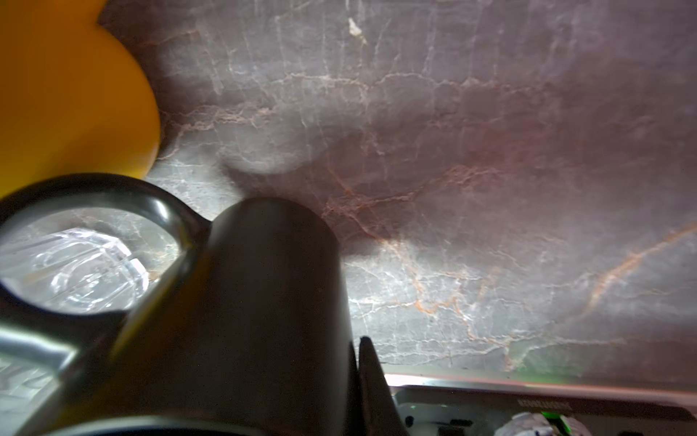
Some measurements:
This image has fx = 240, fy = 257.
Depth comparison between the surface at <102, 49> and the surface at <504, 220>: which is farther?
the surface at <504, 220>

Estimate the distance between the camera and the surface at <233, 117>.
127 millimeters

For the surface at <136, 194> and the surface at <458, 135>, which is farther from the camera?
the surface at <458, 135>

i need the depth for the surface at <426, 135>
125 millimeters

How far does the camera sit from the surface at <226, 65>?
120 millimeters

